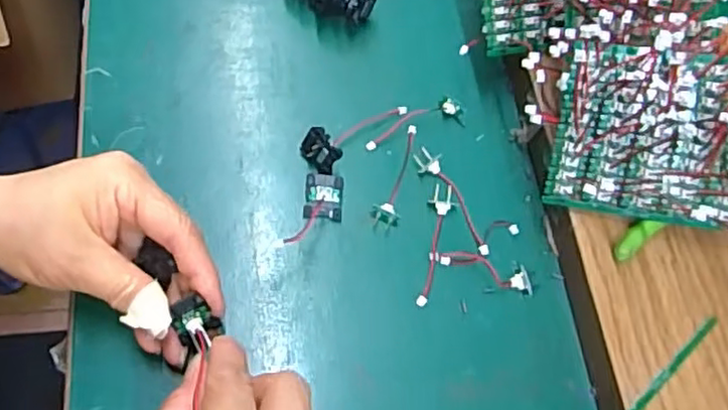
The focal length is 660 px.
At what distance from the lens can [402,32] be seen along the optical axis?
420 millimetres

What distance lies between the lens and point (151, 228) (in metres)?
0.29

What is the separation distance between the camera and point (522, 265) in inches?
14.40

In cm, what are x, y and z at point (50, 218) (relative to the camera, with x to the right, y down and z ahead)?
(-13.8, 0.6, 28.1)

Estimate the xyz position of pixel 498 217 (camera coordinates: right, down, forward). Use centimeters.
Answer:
(7.2, 0.6, 37.7)

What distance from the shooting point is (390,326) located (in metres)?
0.35

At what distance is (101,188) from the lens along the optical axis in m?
0.29

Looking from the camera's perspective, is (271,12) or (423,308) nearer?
(423,308)

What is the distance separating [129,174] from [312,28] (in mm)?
172

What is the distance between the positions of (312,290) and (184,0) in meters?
0.20

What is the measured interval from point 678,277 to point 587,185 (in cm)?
6.1

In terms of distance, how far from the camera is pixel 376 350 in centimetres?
34.2

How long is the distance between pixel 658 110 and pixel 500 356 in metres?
0.14

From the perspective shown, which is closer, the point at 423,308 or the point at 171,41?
the point at 423,308

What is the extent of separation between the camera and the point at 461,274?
361 millimetres

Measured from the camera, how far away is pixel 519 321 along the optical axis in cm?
35.5

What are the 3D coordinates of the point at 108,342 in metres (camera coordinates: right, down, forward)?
(-0.130, 0.070, 0.330)

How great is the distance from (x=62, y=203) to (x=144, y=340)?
74 mm

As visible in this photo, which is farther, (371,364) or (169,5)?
(169,5)

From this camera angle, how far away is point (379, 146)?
384mm

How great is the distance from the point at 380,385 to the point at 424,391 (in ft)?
0.07
